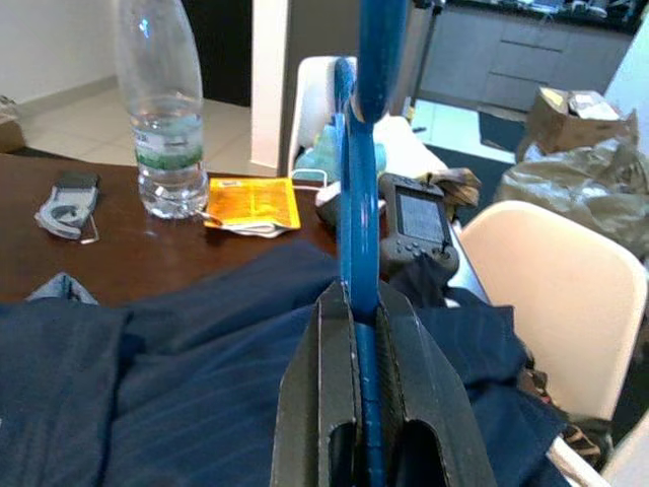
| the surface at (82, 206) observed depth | 47.6 cm |
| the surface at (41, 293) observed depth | 33.0 cm |
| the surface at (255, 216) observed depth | 51.7 cm |
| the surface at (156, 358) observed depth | 19.9 cm |
